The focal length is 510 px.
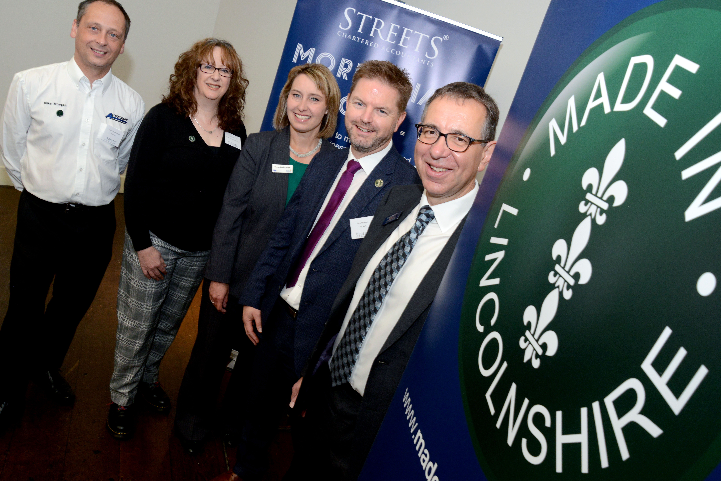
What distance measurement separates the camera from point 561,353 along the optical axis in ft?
2.33

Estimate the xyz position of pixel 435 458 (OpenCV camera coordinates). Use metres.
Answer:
(0.15, 0.44, 1.03)

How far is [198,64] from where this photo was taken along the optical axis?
2182mm

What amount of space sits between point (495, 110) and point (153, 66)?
4.97 meters

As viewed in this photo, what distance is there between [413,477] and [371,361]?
0.46 metres

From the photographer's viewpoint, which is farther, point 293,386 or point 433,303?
point 293,386

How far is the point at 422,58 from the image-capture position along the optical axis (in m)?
2.91

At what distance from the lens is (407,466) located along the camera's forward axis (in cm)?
115

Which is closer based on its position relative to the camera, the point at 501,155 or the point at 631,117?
the point at 631,117

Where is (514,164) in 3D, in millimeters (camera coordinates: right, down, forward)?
(309, -154, 1047)

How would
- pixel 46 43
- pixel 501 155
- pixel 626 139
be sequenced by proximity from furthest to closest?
pixel 46 43, pixel 501 155, pixel 626 139

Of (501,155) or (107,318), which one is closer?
(501,155)

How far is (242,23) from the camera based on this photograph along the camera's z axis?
5338 mm

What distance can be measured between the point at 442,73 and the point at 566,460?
8.48 feet

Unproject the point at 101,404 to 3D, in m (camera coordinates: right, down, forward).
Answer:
(-1.31, 0.83, 2.53)

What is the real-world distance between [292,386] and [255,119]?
3812 millimetres

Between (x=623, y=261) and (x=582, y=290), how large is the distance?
7cm

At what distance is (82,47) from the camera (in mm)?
2077

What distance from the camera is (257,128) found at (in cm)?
529

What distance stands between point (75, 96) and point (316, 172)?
1.06 m

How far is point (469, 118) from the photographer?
144 cm

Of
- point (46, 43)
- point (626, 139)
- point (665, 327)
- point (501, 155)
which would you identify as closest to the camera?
point (665, 327)

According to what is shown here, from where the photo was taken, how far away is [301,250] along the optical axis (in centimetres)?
210
